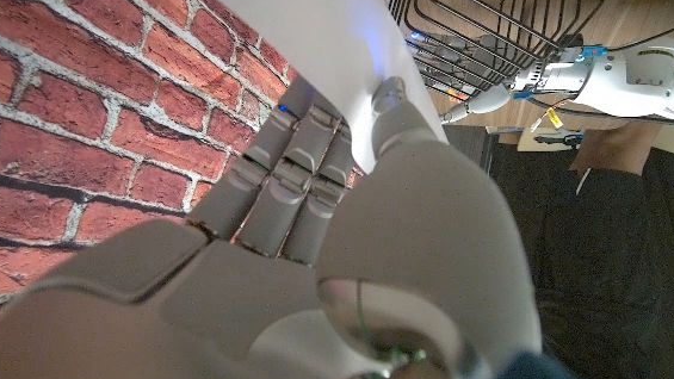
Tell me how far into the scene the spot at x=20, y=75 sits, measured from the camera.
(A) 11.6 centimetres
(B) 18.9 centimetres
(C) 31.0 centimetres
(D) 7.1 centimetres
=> C
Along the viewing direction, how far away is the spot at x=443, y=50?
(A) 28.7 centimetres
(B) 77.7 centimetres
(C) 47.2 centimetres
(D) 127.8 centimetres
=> C
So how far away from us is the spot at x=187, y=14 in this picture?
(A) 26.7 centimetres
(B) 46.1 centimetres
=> B
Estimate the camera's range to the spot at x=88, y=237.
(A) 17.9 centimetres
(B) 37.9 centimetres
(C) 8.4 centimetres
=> B
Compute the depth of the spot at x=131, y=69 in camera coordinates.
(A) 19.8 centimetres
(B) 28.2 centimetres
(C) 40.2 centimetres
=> C
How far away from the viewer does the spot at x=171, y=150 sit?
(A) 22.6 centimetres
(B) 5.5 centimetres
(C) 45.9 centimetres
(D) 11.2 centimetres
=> C
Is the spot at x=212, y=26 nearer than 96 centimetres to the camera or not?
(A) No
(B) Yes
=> B
